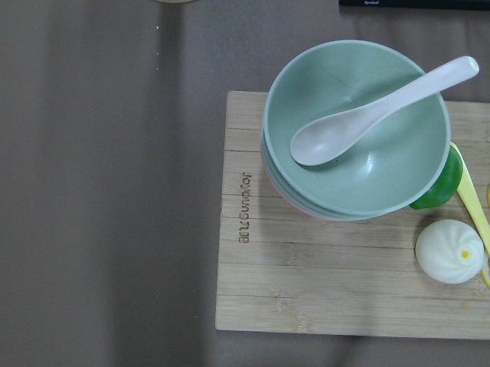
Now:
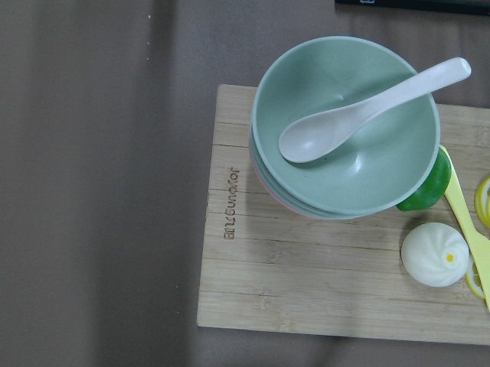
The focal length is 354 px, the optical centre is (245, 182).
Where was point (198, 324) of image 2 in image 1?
[217, 327]
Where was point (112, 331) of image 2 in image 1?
[132, 337]
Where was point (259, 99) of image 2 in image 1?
[270, 106]
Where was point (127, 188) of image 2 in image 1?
[142, 196]
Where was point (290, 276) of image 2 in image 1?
[305, 277]
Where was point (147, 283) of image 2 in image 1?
[165, 288]
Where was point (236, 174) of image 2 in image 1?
[248, 179]
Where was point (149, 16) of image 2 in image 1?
[157, 27]
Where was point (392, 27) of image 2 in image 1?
[397, 27]
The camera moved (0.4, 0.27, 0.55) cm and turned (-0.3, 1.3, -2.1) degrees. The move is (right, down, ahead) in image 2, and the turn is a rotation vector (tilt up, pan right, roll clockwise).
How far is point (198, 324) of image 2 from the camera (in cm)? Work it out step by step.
Same point in image 1: (217, 327)
Lens distortion: small
With the camera's turn undone = (217, 327) rotated by (0.3, -1.3, 2.1) degrees = (204, 324)
Parallax in x = 204 - 198 = 6 px, too small to triangulate
Depth ≈ 33.8 cm
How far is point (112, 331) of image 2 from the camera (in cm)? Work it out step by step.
Same point in image 1: (132, 337)
Lens distortion: small
With the camera's turn undone = (132, 337) rotated by (0.3, -1.3, 2.1) degrees = (118, 332)
Parallax in x = 118 - 112 = 6 px, too small to triangulate
Depth ≈ 34.1 cm
